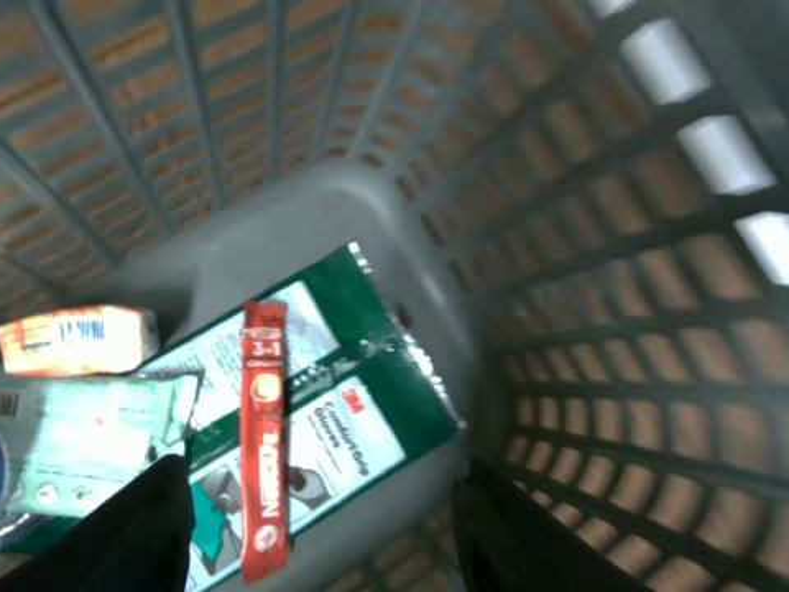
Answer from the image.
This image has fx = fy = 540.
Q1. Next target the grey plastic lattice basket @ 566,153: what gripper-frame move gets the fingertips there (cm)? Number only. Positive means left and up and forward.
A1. [-10.3, 2.8, 15.5]

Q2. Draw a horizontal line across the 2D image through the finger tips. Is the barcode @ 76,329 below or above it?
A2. above

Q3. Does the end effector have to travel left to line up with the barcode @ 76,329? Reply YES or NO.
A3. YES

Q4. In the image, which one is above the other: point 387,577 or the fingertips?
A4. the fingertips

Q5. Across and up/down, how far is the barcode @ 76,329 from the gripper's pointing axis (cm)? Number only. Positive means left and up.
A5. [12.6, -6.6]

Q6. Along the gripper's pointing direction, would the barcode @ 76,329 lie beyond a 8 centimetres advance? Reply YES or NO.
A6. YES

